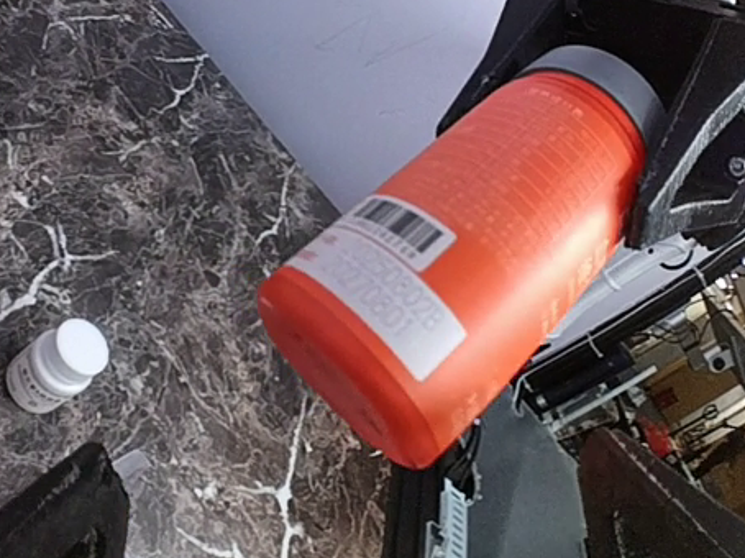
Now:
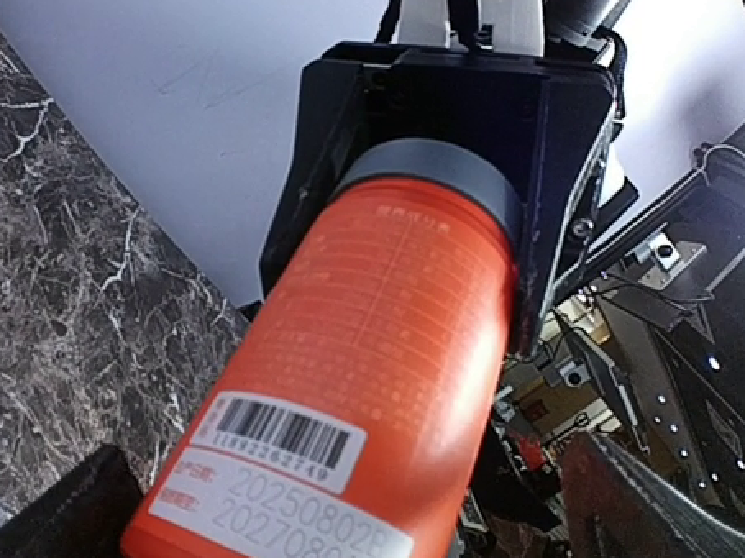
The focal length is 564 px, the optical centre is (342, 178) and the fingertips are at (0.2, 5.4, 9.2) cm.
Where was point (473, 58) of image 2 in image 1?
out of view
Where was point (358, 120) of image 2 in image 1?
[552, 34]
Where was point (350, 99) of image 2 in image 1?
[544, 12]
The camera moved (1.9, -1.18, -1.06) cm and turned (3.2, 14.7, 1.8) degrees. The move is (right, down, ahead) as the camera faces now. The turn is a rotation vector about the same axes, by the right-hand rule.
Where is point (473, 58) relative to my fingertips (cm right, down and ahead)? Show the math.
Same point in image 1: out of view, so can't triangulate
Depth by eye ≈ 17.3 cm
Right of the camera ≈ 4.2 cm
Down from the camera ≈ -3.8 cm
Offset = (right, down, depth) − fingertips = (4.2, -3.8, 17.3) − (0.2, 5.4, 9.2) = (4.0, -9.2, 8.1) cm
If I closed now, would that point be between the fingertips? no
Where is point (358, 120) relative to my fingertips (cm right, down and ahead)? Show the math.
Same point in image 1: (552, 34)
Lens distortion: too large to triangulate
Depth by eye ≈ 16.9 cm
Right of the camera = (x − centre x) × depth / focal length = (358 − 342) × 16.9 / 564 = 0.5 cm
Down from the camera = (y − centre y) × depth / focal length = (120 − 178) × 16.9 / 564 = -1.7 cm
Offset = (right, down, depth) − fingertips = (0.5, -1.7, 16.9) − (0.2, 5.4, 9.2) = (0.3, -7.1, 7.7) cm
If I closed now, would that point be between the fingertips? no
